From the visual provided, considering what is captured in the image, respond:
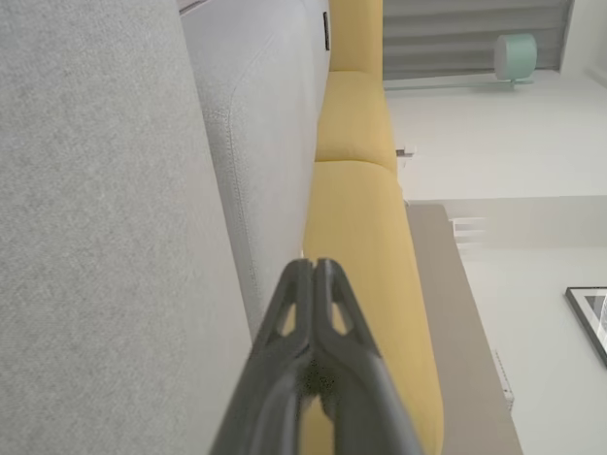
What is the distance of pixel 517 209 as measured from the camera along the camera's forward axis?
209.6 centimetres

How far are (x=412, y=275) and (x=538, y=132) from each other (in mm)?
1879

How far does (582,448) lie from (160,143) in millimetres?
1563

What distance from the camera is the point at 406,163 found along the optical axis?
244.9cm

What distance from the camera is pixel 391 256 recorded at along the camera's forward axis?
4.221 ft

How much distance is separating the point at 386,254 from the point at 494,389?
0.463 m

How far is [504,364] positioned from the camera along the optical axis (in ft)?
5.404

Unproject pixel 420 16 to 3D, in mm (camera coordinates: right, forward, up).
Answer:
(867, 3509, 1570)

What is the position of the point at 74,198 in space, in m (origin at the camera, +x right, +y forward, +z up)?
(-0.099, 0.205, 0.013)

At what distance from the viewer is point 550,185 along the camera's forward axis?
214.5cm

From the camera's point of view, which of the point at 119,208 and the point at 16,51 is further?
the point at 119,208

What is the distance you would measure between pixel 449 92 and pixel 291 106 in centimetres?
269.0

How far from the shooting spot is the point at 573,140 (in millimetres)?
2551

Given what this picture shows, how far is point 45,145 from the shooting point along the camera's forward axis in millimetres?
188

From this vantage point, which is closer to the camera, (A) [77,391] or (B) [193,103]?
(A) [77,391]

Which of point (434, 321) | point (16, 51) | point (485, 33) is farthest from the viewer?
point (485, 33)

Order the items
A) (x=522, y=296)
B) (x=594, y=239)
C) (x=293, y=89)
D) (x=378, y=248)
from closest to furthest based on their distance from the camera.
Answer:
(x=293, y=89) → (x=378, y=248) → (x=522, y=296) → (x=594, y=239)

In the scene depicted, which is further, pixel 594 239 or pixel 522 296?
pixel 594 239

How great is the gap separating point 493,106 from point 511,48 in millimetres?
397

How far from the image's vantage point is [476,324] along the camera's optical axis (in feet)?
4.793

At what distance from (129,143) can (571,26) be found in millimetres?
4050

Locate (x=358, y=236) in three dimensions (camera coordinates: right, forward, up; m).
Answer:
(0.160, 1.370, -0.025)

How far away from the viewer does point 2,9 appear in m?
0.167
